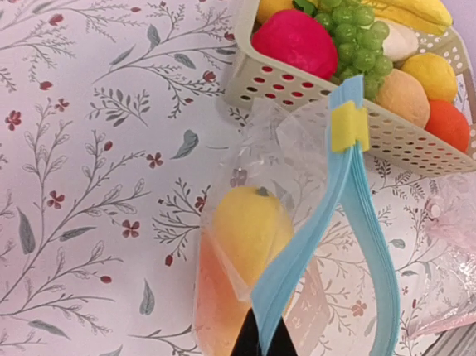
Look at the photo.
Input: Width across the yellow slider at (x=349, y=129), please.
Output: 0.012 m
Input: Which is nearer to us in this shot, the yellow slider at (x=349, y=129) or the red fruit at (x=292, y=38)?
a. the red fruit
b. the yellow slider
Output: b.
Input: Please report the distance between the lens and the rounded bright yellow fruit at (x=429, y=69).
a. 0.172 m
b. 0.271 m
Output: b.
